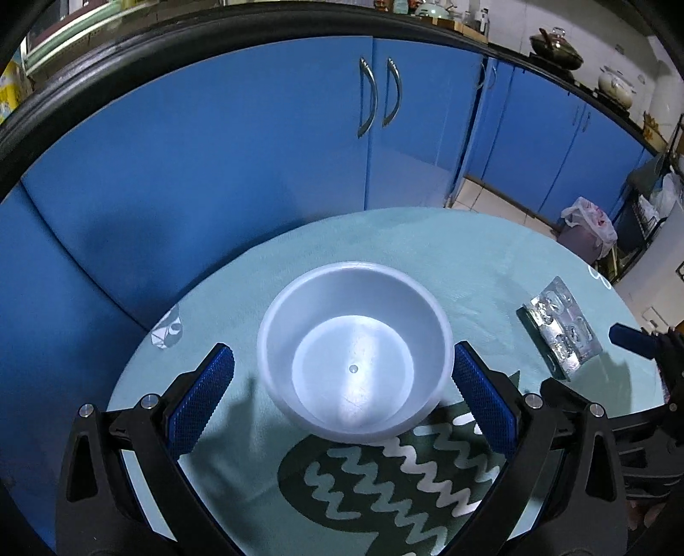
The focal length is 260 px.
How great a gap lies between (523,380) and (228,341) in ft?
0.67

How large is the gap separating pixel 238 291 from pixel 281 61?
0.647ft

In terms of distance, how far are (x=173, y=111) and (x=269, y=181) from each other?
0.413ft

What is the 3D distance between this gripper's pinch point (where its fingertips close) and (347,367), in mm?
16

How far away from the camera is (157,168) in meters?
0.14

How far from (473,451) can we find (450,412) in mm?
31

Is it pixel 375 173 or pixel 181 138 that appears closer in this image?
pixel 181 138

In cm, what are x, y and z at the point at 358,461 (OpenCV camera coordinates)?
(0.9, 10.1, 11.7)

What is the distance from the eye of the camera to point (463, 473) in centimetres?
10.7

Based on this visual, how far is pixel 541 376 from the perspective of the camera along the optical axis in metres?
0.14

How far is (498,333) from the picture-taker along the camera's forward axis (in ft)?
0.53

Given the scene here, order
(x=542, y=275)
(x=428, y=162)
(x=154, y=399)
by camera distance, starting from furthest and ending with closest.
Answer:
1. (x=428, y=162)
2. (x=542, y=275)
3. (x=154, y=399)

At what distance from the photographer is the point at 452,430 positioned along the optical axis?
124 millimetres

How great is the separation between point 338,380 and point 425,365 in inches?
1.80

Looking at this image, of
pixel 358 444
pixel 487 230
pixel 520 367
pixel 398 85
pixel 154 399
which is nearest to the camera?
pixel 154 399

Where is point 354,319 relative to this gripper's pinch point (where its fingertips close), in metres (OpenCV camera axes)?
(0.008, -0.009, 0.017)

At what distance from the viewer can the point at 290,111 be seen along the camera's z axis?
211 mm

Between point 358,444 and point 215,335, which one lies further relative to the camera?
point 215,335

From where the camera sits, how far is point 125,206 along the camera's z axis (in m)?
0.13

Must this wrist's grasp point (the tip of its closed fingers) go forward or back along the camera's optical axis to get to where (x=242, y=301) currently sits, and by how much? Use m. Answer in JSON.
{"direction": "forward", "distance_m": 0.051}

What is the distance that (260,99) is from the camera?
17.8 centimetres

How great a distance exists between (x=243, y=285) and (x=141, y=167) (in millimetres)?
119

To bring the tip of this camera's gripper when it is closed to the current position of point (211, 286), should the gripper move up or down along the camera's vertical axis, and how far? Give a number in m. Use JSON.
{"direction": "up", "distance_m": 0.025}

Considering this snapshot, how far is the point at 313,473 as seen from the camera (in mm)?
112

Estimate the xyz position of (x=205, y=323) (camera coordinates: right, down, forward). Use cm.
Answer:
(-9.8, 3.5, 17.0)

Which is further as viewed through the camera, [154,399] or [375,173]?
[375,173]

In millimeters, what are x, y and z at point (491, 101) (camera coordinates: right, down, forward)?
(721, -833, 912)
